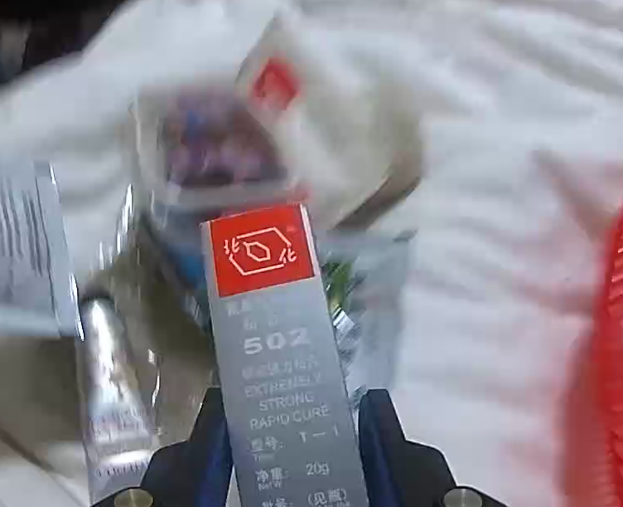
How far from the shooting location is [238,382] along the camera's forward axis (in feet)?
0.351

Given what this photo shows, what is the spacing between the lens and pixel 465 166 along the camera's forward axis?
287 mm

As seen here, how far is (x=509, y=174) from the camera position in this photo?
0.276 m

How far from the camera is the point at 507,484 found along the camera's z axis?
17.5cm

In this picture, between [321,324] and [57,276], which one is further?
[57,276]

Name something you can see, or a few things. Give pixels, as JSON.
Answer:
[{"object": "duvet", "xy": [508, 45]}, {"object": "silver tube", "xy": [110, 385]}]

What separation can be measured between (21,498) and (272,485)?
14.7 cm

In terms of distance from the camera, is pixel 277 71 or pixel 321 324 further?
pixel 277 71

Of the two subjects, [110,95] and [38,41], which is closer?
[110,95]

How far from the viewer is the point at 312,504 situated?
0.311 feet

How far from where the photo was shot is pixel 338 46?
0.365 m

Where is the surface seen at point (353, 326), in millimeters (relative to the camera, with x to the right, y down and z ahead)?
(19, 33, 230)

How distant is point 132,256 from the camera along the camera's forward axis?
10.38 inches

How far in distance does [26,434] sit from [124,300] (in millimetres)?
84

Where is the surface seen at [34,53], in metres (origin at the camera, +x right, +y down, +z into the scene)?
(-0.712, -0.524, 1.108)

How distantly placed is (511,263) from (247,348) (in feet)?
0.612

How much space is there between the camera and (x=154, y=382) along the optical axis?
21.9cm

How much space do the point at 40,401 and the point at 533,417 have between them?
0.225 meters
